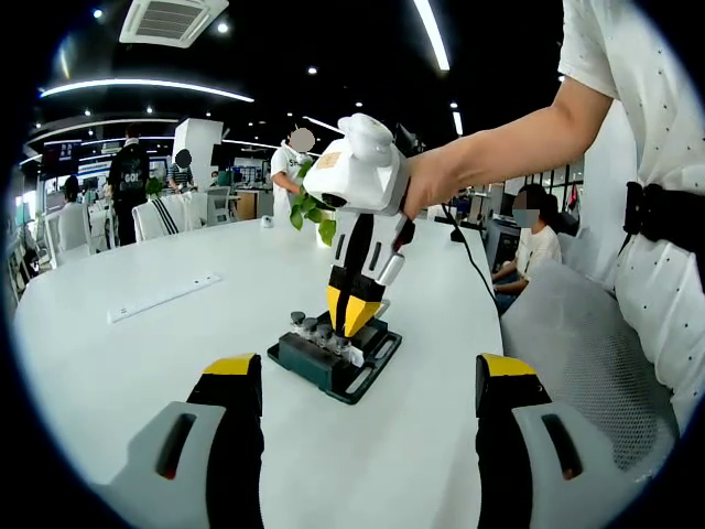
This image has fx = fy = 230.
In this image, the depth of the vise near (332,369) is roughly 220 mm.
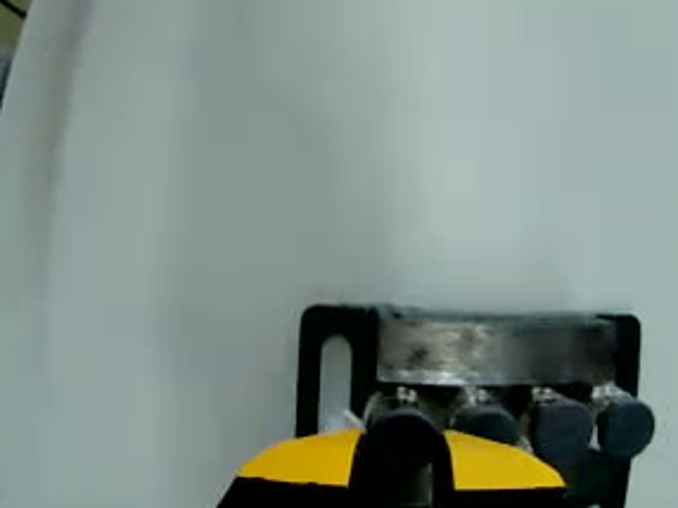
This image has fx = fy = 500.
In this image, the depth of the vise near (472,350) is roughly 147 mm.
